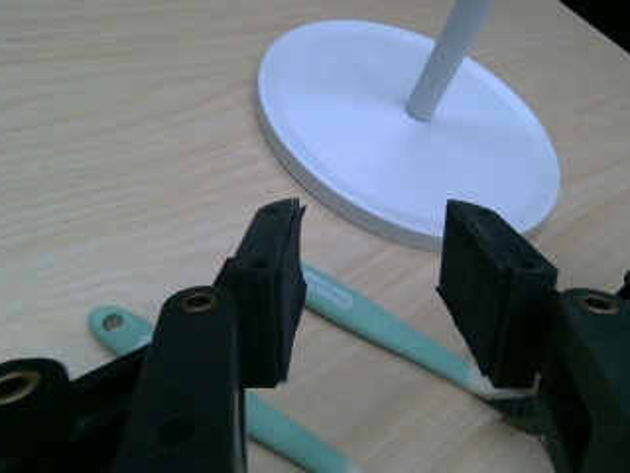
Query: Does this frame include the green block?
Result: No
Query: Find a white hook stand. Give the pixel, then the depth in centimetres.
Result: (400, 138), 25.8 cm
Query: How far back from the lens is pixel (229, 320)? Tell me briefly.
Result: Close to 7.1 cm.
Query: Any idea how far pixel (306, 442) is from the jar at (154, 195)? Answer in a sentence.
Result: The camera can't see the jar from here.
